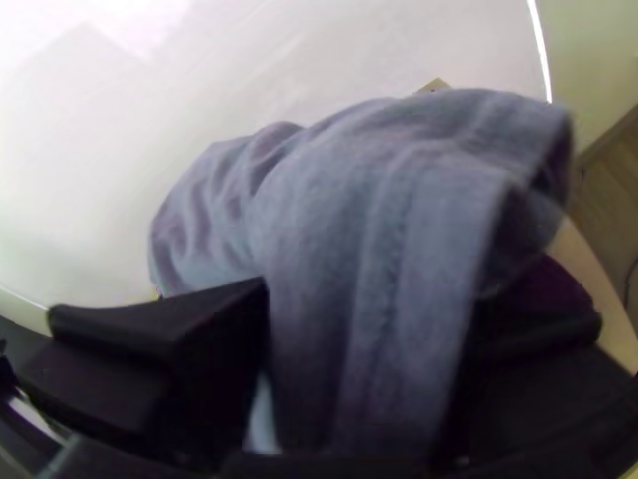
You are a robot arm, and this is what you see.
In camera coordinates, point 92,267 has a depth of 725mm.
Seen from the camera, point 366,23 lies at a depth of 377mm.
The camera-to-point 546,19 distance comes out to 357mm.
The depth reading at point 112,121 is 417mm.
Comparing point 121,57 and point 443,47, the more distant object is point 443,47.
